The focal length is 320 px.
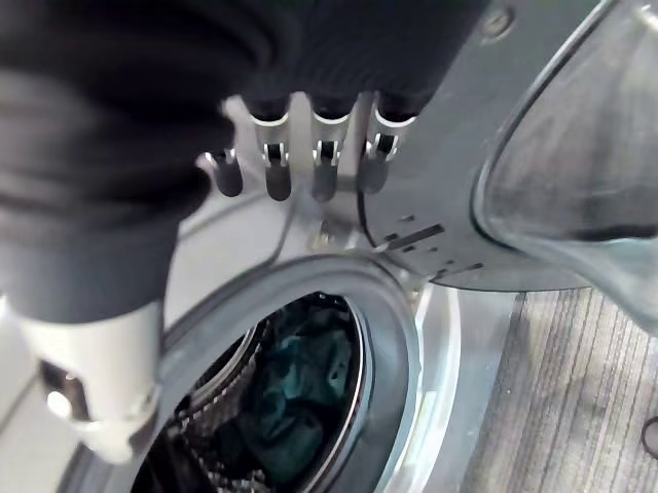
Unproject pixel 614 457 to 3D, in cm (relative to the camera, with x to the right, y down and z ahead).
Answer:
(45.4, 30.0, 49.4)

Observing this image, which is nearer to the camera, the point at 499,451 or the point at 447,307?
the point at 447,307

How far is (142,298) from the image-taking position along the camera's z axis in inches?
2.71

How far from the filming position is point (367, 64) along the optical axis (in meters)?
0.067

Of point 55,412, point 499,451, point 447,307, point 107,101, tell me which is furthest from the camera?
point 499,451

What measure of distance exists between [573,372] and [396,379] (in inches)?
14.29

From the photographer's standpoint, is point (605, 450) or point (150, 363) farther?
point (605, 450)

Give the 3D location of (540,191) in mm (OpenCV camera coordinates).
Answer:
(126, -42, 186)

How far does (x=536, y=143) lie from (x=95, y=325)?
0.691ft

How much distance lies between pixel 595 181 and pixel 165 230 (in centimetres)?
21.2

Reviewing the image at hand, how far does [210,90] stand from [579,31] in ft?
0.496

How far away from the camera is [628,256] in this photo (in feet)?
0.558

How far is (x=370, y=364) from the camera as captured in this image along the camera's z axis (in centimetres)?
41.5

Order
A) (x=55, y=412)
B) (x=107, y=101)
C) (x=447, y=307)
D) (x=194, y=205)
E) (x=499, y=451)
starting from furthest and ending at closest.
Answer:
(x=499, y=451), (x=447, y=307), (x=55, y=412), (x=194, y=205), (x=107, y=101)

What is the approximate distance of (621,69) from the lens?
0.147 metres

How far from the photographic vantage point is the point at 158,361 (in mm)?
85

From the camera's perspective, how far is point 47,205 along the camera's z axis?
0.051 metres

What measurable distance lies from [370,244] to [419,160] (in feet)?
0.368

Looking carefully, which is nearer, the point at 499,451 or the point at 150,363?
the point at 150,363

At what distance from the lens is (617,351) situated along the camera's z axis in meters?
0.524

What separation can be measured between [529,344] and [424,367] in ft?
1.047

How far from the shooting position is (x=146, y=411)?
8.9cm

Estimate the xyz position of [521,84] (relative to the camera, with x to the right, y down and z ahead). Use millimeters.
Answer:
(87, -78, 140)
